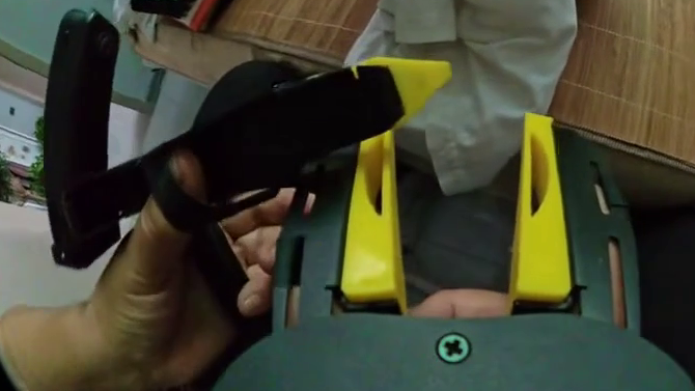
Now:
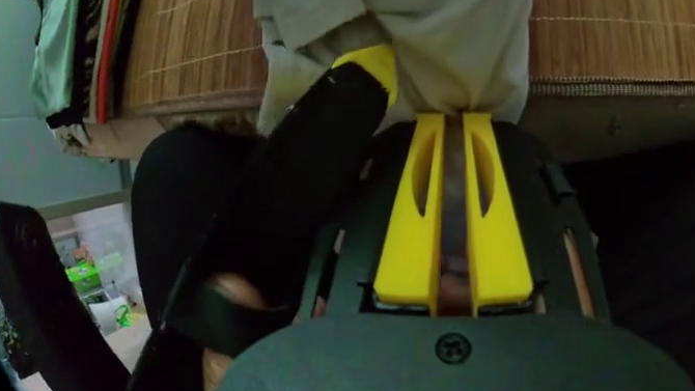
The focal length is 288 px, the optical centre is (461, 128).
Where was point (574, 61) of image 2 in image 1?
[573, 112]
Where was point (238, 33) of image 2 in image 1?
[355, 18]
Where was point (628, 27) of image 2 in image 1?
[615, 102]
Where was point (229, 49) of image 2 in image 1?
[344, 25]
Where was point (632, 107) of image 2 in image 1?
[605, 155]
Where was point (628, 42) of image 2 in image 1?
[613, 111]
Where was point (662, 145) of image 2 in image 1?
[628, 204]
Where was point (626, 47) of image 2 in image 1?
[610, 113]
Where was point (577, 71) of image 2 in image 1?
[573, 118]
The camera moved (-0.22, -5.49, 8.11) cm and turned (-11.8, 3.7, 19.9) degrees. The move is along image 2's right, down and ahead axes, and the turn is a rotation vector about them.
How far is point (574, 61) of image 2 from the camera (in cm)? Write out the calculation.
Match in image 1: (573, 112)
Lens distortion: small
With the camera's turn undone = (573, 112) rotated by (11.8, -3.7, -19.9) degrees = (534, 18)
Parallax in y = 18 - 61 = -43 px
Pixels from centre = 18 - 128 = -110 px
Depth = (focal length * move down - pixels from centre * move ahead) / parallax = (288 * (-5.49) - (-110) * 8.11) / (-43) = (-1581.12 - (-892.1)) / (-43) = -689.02 / (-43) = 16.0 cm
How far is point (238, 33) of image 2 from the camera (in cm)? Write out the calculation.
Match in image 1: (355, 18)
Lens distortion: too large to triangulate
Depth by eye: about 19.5 cm
